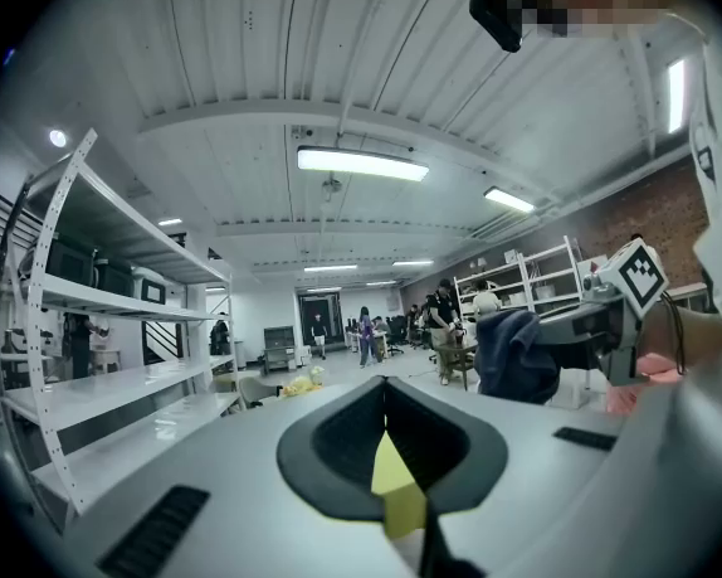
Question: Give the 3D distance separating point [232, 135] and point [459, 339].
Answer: 11.9ft

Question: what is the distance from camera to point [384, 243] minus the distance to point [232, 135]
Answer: 9.9ft

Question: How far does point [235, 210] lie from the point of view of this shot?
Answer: 7.7ft

